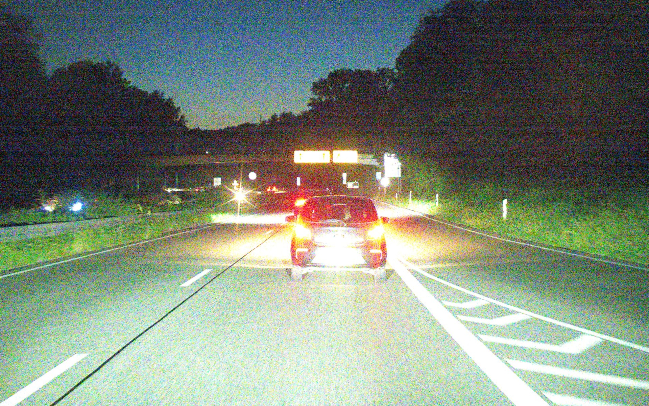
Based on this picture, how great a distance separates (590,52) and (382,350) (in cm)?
2759

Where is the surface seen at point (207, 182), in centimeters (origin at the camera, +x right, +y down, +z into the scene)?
(-790, -111, 7962)

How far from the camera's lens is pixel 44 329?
1272cm

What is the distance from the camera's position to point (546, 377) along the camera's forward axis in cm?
972

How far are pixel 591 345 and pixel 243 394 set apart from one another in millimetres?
4703

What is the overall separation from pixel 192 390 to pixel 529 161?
157ft

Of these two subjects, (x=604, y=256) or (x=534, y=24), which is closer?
(x=604, y=256)

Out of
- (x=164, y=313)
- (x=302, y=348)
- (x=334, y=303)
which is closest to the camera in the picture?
(x=302, y=348)

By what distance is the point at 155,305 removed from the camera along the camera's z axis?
15403mm

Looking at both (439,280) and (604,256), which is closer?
(439,280)

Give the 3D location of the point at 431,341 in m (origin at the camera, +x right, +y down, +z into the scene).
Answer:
(1.14, 1.48, 12.05)

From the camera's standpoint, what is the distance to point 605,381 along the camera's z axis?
9.69 m

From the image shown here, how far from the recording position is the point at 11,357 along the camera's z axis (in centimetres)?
1058

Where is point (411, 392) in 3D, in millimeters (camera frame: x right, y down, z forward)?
(693, 1486, 8955)

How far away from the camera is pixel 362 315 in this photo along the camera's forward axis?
48.1 ft

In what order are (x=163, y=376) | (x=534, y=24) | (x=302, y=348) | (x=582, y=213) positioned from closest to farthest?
(x=163, y=376) → (x=302, y=348) → (x=582, y=213) → (x=534, y=24)

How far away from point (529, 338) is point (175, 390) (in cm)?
495

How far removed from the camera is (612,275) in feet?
70.0

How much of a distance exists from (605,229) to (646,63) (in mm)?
5158

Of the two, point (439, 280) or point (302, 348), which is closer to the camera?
point (302, 348)

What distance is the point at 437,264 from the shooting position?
964 inches

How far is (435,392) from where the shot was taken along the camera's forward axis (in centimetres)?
898

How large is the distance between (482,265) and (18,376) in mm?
15699
